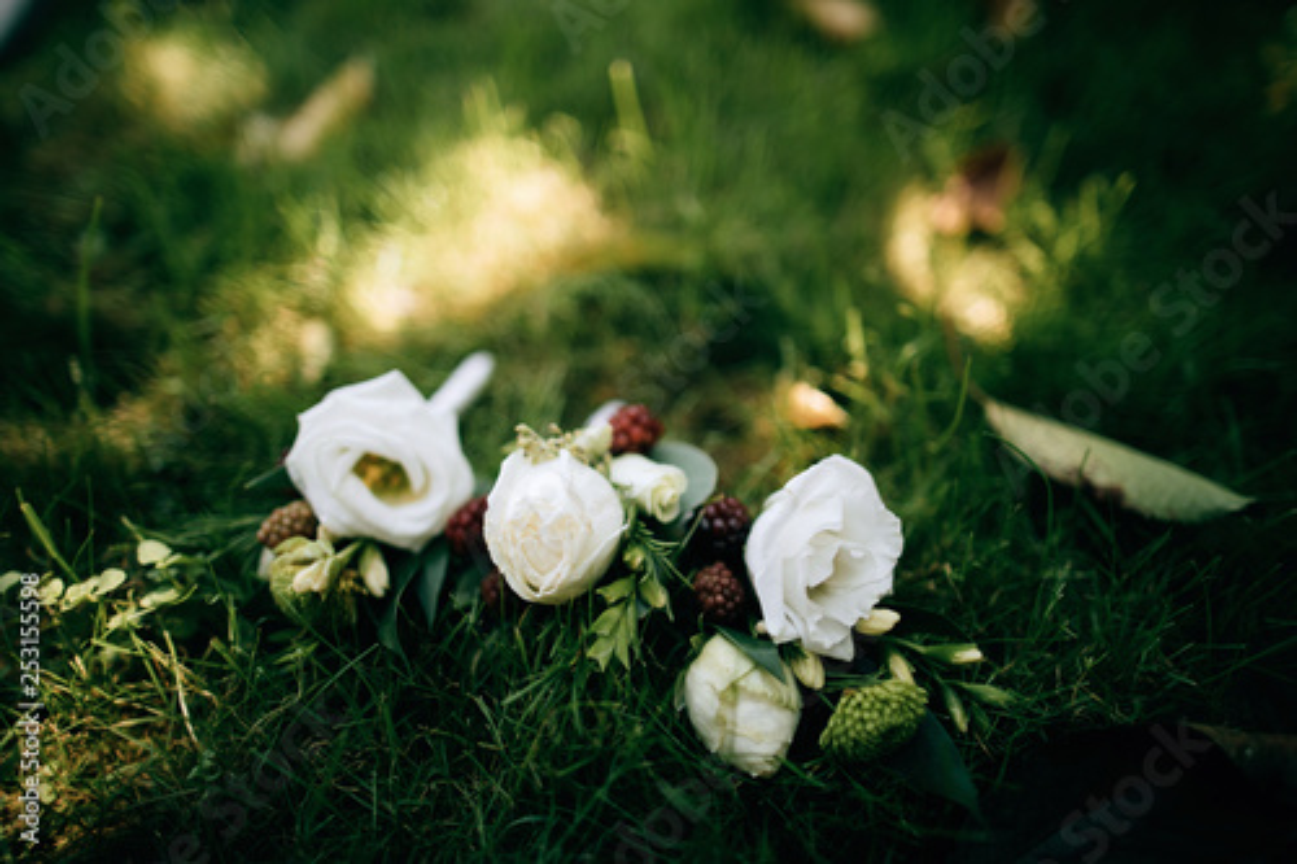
Of the fallen leaf near 1111,468 and pixel 159,304, which lies nearer to the camera?
fallen leaf near 1111,468
Of pixel 1020,237 and pixel 164,504, which lies nearer to the camera?
pixel 164,504
For this image, determine the depth of pixel 883,712. (in metres) Number only.
0.249
Based on this photo, what's the distance between the fallen leaf near 1111,468 and pixel 883,712? (in metres) Number only.
0.141
Checking: how far is pixel 1020,237 from pixel 164,504? (in metres) Number only.
0.401
